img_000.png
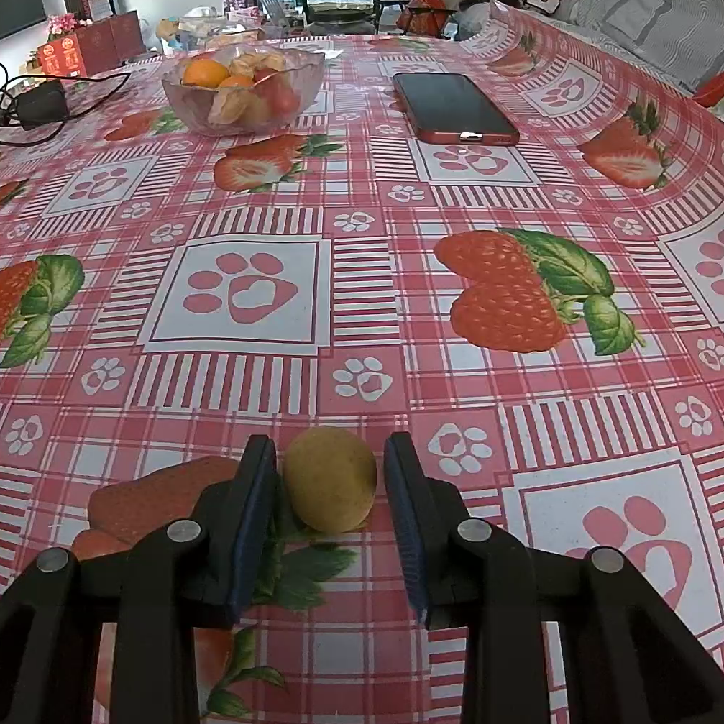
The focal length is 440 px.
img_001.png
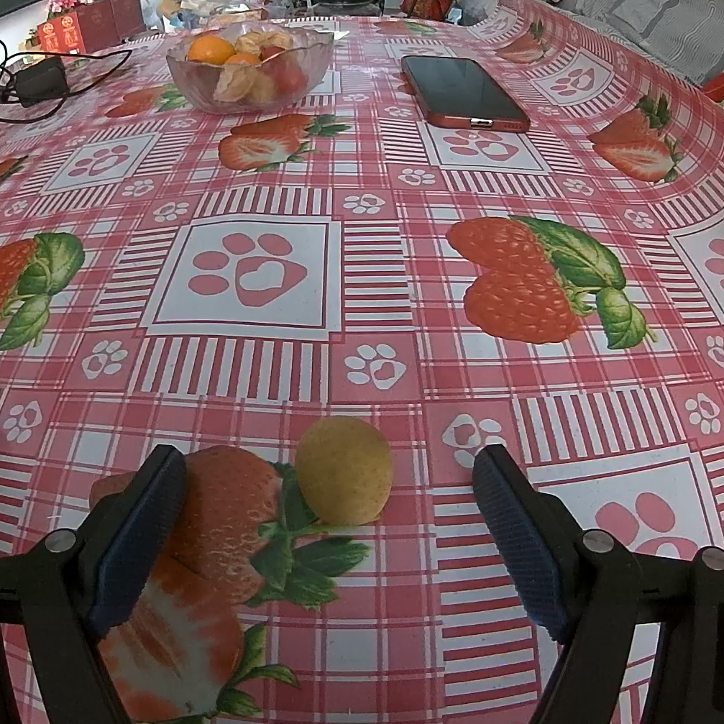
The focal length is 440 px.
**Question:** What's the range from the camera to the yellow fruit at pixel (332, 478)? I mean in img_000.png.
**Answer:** 0.105 m

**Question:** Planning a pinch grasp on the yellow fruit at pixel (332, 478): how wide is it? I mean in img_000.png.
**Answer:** 0.025 m

